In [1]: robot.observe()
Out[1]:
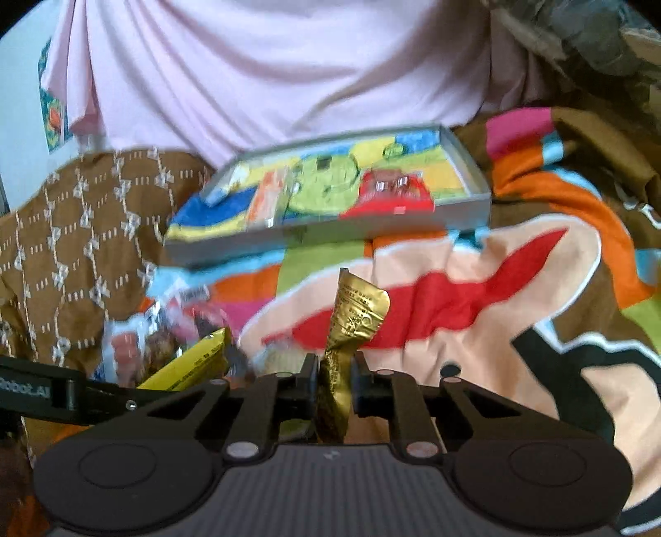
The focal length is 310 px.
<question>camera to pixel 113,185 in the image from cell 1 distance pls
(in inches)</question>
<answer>14.5 inches</answer>
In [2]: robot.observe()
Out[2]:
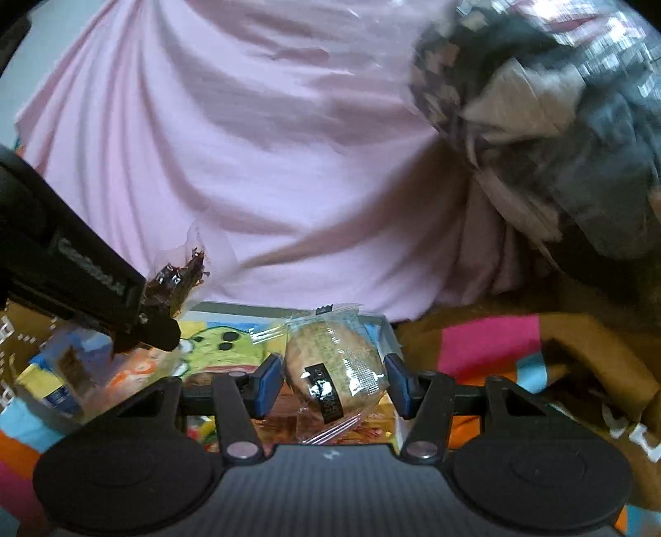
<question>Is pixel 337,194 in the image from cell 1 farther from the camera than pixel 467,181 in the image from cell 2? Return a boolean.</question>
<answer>false</answer>
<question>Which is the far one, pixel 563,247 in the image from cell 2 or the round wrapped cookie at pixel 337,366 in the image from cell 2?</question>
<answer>pixel 563,247 in the image from cell 2</answer>
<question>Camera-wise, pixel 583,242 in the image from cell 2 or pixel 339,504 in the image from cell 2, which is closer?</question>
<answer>pixel 339,504 in the image from cell 2</answer>
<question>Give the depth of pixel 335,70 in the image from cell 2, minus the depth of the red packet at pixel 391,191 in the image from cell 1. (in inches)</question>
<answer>5.9 inches</answer>
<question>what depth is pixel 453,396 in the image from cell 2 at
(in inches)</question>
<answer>3.2 inches</answer>
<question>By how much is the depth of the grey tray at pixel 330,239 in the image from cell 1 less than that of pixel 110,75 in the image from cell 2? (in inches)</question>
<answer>2.8 inches</answer>
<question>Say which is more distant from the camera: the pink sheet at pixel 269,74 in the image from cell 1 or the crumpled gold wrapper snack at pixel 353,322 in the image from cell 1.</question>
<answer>the pink sheet</answer>
